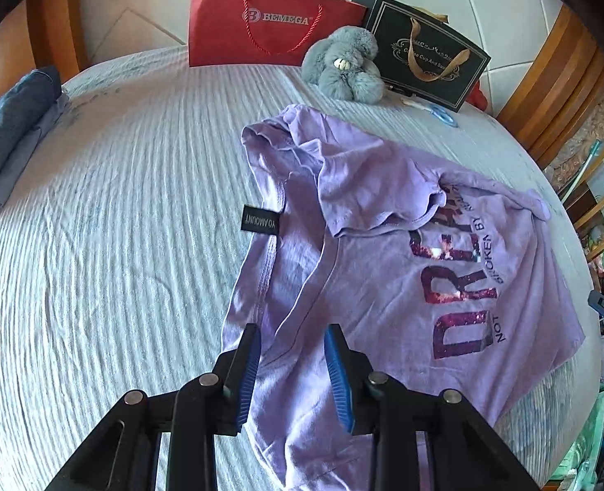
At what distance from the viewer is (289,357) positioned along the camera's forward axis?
0.450 feet

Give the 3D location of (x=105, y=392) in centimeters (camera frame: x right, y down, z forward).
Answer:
(-12.3, 9.0, 10.3)

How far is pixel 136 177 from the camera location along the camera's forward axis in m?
0.186

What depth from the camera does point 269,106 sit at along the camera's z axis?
271 millimetres

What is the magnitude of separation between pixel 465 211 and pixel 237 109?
0.281 metres

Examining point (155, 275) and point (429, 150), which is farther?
point (429, 150)

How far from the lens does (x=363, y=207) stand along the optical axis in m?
0.196

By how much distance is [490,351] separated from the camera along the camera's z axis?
0.163 metres

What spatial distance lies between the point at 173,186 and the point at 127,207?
4.3 cm

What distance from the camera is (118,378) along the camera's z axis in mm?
111

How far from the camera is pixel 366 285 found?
0.171 meters

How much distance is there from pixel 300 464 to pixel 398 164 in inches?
9.82

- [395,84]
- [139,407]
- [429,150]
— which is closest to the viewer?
[139,407]

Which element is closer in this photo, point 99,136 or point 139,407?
point 139,407

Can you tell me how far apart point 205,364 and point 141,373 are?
0.142 ft

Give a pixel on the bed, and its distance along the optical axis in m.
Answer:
(108, 233), 0.155 m

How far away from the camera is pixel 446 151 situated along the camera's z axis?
0.319 meters

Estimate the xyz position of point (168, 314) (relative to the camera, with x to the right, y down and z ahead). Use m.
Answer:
(-0.084, 0.042, 0.139)

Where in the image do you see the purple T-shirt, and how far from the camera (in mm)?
(376,250), 188 mm
